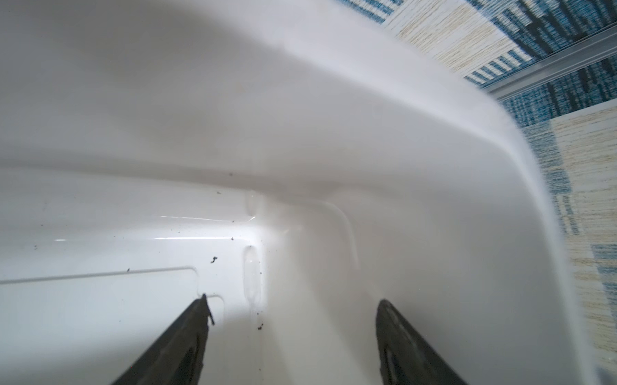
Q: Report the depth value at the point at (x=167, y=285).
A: 6.1 in.
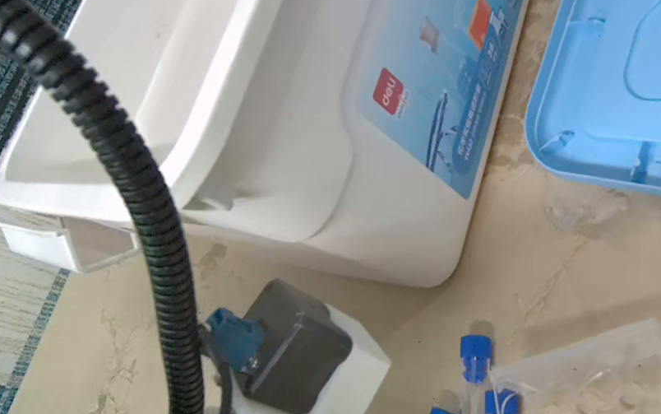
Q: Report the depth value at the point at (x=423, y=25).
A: 10.5 in.
